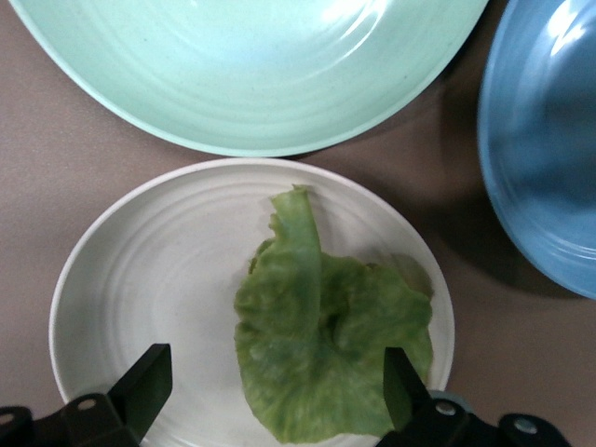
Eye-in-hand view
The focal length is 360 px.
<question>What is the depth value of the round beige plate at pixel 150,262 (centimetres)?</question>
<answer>Around 18.3 cm.</answer>
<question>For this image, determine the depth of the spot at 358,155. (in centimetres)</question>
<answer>Around 18.0 cm.</answer>
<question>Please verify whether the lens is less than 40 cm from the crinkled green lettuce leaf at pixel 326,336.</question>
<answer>Yes.</answer>
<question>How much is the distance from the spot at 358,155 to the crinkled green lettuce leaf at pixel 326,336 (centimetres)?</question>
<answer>Around 9.6 cm.</answer>
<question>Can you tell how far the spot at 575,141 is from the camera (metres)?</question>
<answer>Around 0.174 m.</answer>
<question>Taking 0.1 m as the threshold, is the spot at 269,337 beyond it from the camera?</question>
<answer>Yes.</answer>
